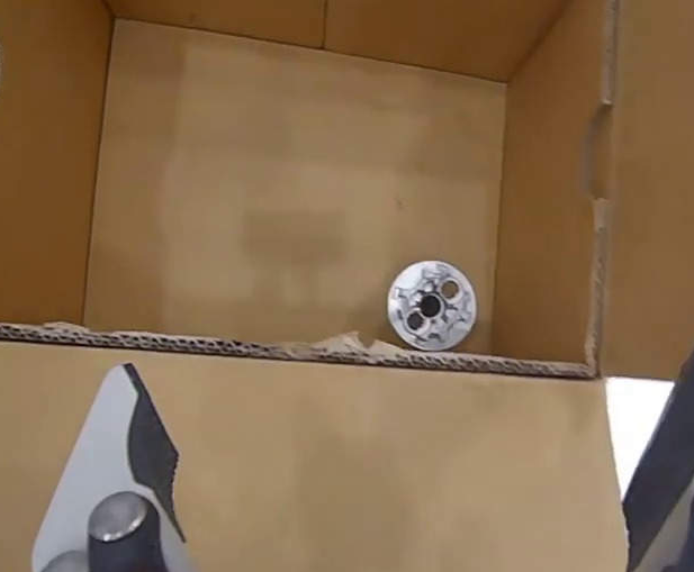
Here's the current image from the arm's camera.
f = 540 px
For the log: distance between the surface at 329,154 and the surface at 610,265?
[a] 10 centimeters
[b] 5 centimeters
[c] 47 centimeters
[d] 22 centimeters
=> [d] 22 centimeters
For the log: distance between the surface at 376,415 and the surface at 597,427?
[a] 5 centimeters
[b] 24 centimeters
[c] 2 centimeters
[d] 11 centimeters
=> [d] 11 centimeters
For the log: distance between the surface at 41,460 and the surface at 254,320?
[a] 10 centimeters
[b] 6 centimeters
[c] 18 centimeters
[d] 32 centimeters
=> [c] 18 centimeters
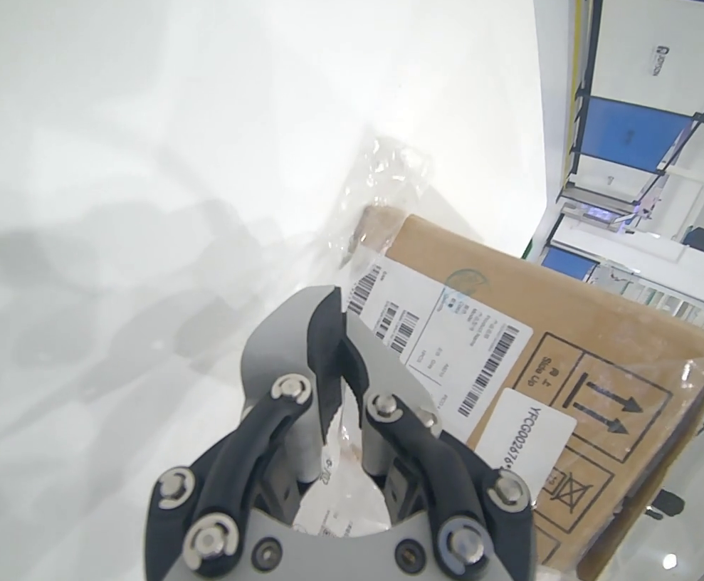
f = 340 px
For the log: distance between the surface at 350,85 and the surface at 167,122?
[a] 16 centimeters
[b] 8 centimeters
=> [b] 8 centimeters
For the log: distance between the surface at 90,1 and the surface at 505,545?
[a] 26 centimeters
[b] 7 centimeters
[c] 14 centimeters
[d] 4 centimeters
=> [c] 14 centimeters
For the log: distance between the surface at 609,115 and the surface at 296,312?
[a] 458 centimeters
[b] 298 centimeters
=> [a] 458 centimeters
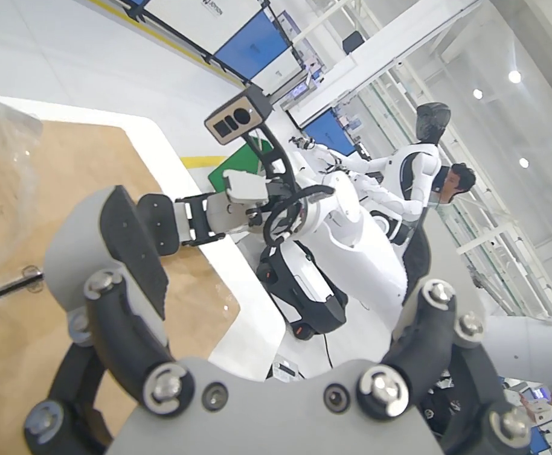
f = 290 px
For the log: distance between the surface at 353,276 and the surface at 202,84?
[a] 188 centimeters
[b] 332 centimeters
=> [b] 332 centimeters
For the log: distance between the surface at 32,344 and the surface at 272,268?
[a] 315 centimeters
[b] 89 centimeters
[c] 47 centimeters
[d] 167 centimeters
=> [d] 167 centimeters
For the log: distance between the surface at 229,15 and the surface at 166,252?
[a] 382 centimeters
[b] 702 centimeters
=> [a] 382 centimeters
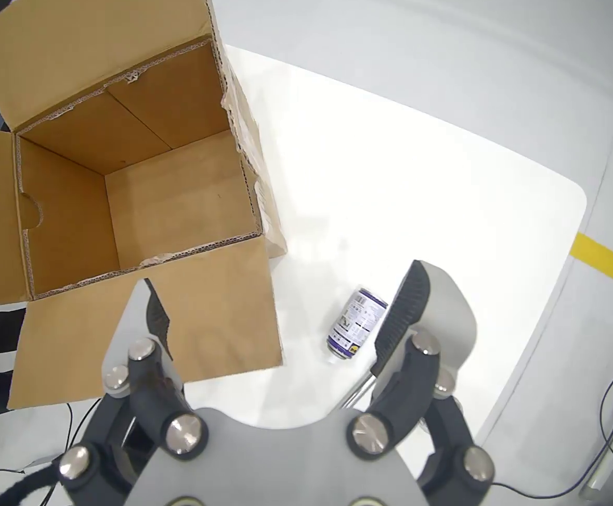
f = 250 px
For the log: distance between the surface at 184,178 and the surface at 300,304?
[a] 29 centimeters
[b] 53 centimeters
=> [a] 29 centimeters
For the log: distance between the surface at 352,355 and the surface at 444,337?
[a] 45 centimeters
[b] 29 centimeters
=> [b] 29 centimeters
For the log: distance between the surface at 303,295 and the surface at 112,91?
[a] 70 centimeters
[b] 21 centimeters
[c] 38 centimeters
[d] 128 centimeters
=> [c] 38 centimeters
